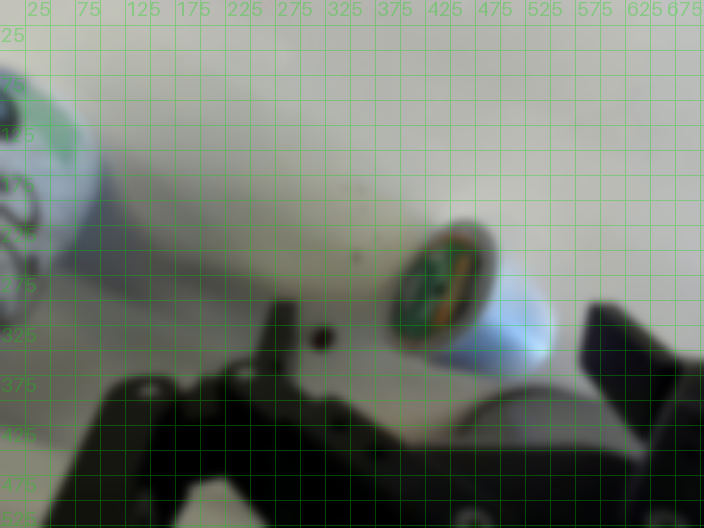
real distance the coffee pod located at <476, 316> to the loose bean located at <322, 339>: 7.6 centimetres
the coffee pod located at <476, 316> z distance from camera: 15.7 centimetres
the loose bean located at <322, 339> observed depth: 21.4 centimetres
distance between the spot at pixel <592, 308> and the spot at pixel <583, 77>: 7.7 centimetres
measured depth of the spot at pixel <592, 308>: 15.7 centimetres
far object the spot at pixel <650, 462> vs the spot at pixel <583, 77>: the spot at pixel <583, 77>
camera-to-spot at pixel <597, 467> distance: 9.2 centimetres
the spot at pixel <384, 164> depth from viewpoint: 18.6 centimetres
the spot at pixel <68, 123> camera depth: 15.7 centimetres
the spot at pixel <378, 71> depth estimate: 17.2 centimetres
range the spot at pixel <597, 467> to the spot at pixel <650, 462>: 1.1 centimetres
